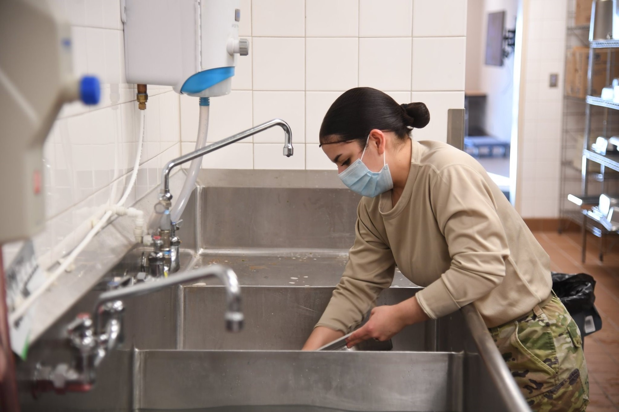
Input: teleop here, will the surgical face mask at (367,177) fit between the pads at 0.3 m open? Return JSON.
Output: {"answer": true}
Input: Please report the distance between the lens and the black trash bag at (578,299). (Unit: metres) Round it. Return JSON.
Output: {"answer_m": 3.2}
